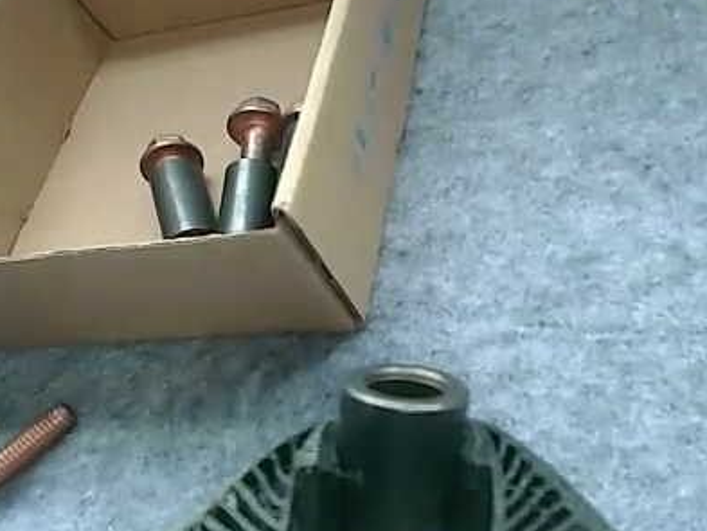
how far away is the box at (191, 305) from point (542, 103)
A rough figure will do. Around 123mm.
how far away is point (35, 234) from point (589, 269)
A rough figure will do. Around 202mm.
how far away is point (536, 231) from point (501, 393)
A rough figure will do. Around 51mm.
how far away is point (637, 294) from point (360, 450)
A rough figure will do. Around 115mm.
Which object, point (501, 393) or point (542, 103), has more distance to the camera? Point (542, 103).
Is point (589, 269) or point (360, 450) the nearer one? Point (360, 450).
